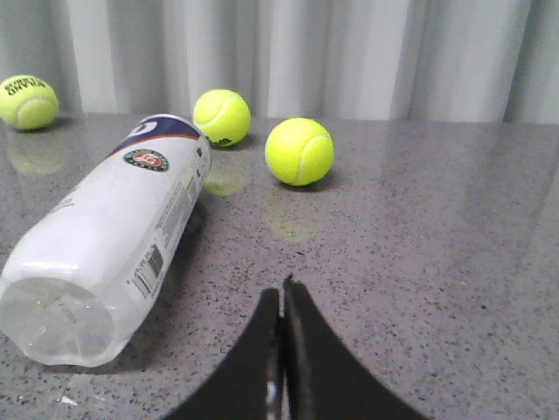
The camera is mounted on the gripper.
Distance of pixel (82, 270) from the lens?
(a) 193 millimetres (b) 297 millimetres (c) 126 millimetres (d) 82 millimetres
a
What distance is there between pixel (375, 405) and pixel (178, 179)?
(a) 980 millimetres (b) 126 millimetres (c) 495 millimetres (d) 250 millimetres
d
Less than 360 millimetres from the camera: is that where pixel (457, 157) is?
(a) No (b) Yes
a
